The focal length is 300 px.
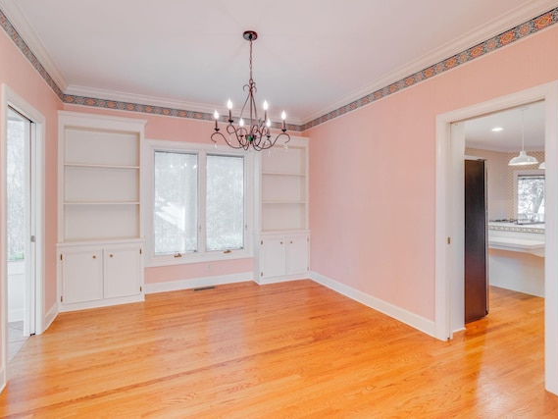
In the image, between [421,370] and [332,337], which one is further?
[332,337]

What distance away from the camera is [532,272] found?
13.5 feet

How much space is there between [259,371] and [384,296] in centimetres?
189

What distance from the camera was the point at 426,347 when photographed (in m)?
2.75

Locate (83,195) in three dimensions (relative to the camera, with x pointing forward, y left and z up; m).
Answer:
(3.92, 2.53, 0.18)

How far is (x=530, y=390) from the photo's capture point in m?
2.13

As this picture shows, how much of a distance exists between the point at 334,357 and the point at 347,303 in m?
1.41

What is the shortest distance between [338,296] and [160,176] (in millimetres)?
3120

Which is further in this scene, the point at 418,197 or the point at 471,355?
the point at 418,197

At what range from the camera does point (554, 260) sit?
2.07m

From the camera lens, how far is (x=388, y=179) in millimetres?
3513

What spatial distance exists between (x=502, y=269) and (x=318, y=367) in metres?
3.66

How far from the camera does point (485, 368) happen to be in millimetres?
2411

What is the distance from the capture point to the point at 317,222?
4969mm

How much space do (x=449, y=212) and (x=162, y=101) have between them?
3.88 metres

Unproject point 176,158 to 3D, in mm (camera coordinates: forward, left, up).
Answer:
(4551, 1555, 770)

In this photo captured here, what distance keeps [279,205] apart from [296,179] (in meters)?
0.56

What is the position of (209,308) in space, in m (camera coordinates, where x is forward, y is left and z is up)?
(3.74, 0.86, -1.23)

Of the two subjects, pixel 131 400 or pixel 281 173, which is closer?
pixel 131 400

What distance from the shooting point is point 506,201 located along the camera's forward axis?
6595 millimetres

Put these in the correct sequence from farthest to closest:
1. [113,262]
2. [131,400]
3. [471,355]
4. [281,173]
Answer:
[281,173], [113,262], [471,355], [131,400]

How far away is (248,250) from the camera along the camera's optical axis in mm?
4995

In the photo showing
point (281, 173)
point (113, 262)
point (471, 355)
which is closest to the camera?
point (471, 355)
